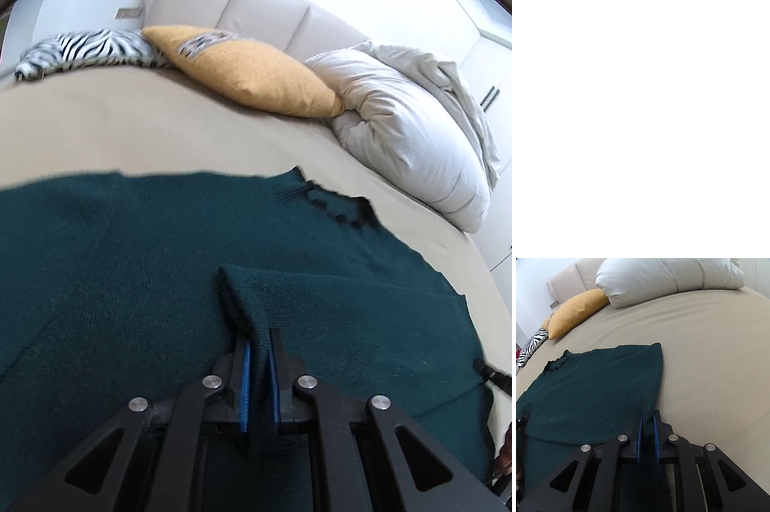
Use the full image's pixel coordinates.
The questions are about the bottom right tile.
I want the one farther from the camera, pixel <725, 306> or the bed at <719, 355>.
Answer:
Pixel <725, 306>.
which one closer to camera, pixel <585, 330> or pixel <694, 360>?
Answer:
Pixel <694, 360>.
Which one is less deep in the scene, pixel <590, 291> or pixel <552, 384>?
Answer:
Pixel <552, 384>.
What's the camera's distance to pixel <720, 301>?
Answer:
23.7 cm.
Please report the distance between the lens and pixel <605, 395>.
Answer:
16.2 cm.
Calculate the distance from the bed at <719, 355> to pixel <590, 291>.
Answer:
62.5 cm.
